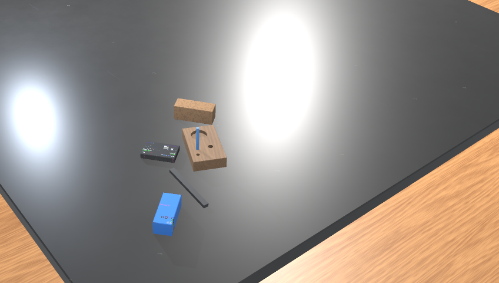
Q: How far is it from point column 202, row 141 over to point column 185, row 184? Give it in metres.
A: 0.104 m
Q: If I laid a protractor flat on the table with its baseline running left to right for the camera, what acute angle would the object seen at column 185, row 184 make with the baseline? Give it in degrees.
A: 53 deg
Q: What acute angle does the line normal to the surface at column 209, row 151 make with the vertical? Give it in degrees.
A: 0 deg
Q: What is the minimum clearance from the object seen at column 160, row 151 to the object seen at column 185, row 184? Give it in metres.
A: 0.019 m
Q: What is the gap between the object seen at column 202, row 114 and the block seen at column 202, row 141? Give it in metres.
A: 0.027 m
